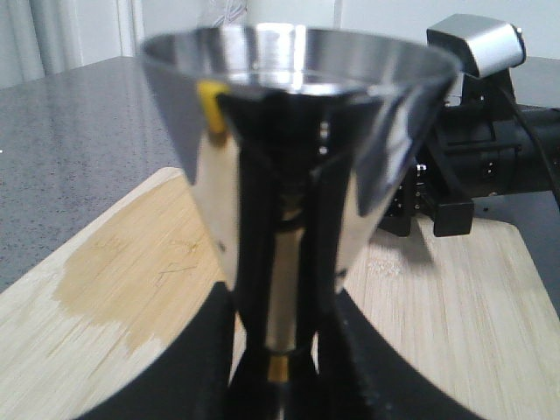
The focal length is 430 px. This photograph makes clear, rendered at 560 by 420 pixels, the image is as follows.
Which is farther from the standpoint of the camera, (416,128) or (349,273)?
(349,273)

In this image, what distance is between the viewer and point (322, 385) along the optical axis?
0.330ft

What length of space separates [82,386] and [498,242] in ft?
0.85

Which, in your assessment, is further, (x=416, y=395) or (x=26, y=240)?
(x=26, y=240)

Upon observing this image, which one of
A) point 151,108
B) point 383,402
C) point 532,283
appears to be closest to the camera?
point 383,402

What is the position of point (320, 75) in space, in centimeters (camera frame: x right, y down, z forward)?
(1.2, -3.5, 12.8)

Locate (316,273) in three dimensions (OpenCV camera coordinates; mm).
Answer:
(7, 17, 89)

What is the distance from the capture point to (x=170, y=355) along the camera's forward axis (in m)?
0.08

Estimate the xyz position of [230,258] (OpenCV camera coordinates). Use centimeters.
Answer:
(-1.0, 1.4, 8.9)

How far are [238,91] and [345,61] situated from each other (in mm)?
68

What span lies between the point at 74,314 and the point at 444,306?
18.9 centimetres

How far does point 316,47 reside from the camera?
0.13 meters

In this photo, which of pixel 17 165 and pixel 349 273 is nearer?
pixel 349 273

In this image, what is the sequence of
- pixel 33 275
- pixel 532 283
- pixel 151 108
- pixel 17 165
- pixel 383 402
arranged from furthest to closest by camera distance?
pixel 151 108
pixel 17 165
pixel 532 283
pixel 33 275
pixel 383 402

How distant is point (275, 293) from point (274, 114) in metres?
0.04

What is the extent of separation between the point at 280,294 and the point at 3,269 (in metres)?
0.24

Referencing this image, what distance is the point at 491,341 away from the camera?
0.699ft

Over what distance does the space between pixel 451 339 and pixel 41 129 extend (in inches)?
17.89

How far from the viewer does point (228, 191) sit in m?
0.08

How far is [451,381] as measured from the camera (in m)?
0.19

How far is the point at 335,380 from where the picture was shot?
0.292 feet

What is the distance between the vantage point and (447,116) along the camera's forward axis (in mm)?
281

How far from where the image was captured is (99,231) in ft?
0.90
